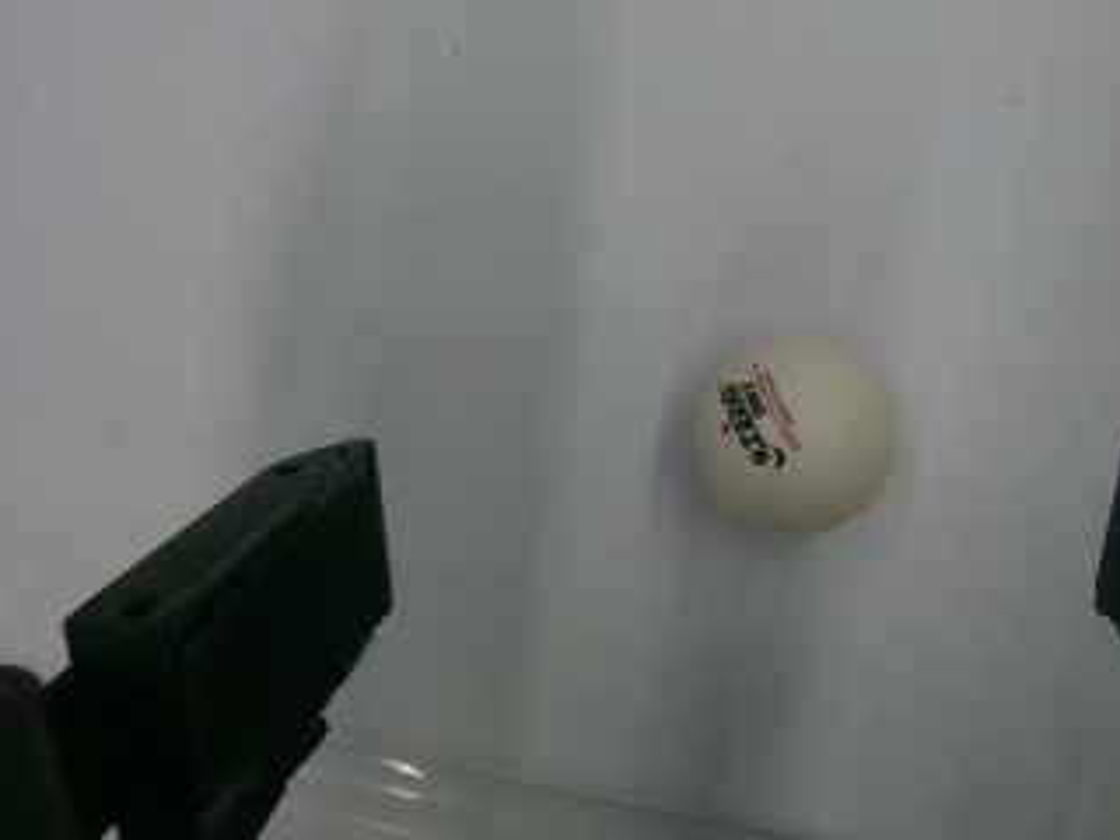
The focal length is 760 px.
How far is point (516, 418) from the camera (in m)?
0.188
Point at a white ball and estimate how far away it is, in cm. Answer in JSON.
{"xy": [796, 414], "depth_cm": 13.9}
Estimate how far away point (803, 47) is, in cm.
17.3
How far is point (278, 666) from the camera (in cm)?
6.8
